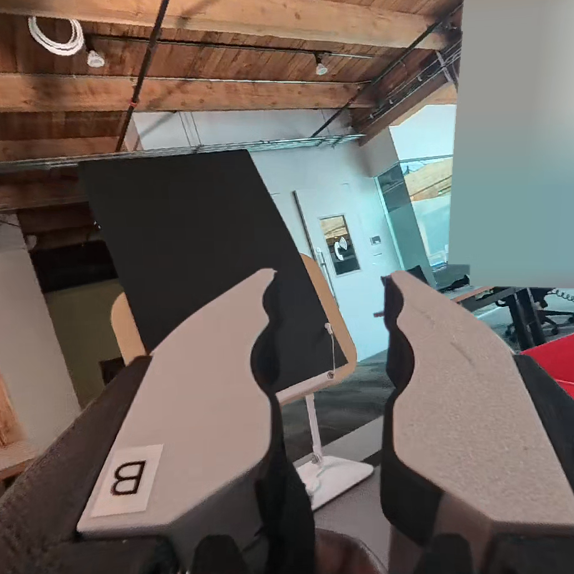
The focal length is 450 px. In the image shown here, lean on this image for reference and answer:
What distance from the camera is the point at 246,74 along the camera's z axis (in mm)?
4906

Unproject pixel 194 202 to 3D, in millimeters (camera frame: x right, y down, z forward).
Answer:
(-144, -135, 764)

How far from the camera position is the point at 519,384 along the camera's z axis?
86mm

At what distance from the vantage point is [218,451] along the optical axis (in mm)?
78

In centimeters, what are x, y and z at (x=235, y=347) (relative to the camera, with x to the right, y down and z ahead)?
(-1.1, 1.4, 10.4)

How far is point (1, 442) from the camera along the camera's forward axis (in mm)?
2432

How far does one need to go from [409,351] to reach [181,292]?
611 mm

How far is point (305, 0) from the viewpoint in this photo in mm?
3941

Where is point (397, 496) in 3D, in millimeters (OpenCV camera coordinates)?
(20, 37, 75)

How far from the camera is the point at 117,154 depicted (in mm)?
4828

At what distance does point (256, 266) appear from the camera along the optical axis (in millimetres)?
745

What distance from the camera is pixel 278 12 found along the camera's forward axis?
3791 mm

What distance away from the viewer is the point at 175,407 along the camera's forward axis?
8.9 centimetres
